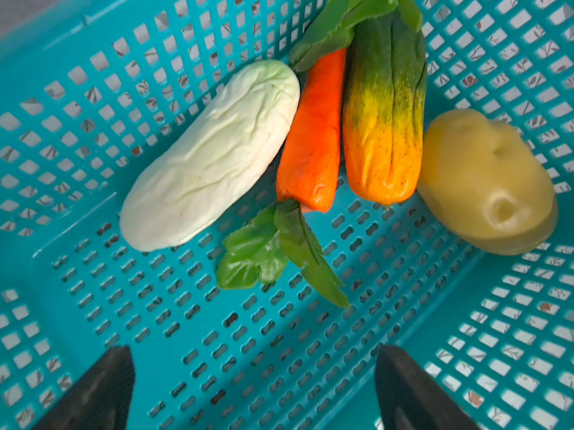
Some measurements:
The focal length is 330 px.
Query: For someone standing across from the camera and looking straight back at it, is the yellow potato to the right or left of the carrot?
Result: left
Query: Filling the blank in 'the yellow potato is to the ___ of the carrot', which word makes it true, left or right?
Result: right
